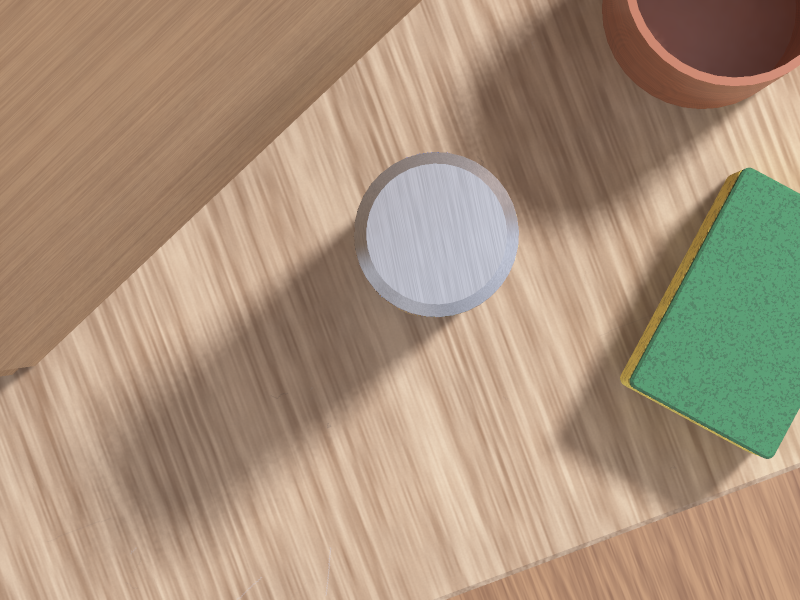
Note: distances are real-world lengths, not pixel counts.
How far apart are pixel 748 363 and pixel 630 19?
0.134 meters

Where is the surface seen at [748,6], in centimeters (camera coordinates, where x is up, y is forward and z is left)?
(11.2, 79.5, -13.3)

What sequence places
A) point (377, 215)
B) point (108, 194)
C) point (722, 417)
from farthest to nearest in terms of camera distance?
point (722, 417) > point (377, 215) > point (108, 194)

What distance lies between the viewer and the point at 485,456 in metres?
0.798

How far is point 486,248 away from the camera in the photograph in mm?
664

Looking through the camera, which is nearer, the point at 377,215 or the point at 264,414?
the point at 377,215

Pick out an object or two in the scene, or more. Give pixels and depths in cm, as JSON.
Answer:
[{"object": "can", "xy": [436, 234], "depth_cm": 66.4}]

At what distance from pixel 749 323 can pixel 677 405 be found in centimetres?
4.0

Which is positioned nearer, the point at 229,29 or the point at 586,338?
the point at 229,29

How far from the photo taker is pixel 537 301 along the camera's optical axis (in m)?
0.798

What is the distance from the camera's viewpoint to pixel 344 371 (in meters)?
0.798

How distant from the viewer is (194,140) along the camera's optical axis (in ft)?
2.091

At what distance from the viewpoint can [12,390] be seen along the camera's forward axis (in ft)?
2.617

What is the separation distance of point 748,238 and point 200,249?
0.207 meters

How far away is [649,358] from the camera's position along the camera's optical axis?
75.9 cm

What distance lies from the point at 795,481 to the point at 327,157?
0.787 meters

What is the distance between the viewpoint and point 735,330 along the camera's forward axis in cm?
75.9

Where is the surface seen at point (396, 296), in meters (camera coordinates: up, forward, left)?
(0.001, 0.665, 0.001)
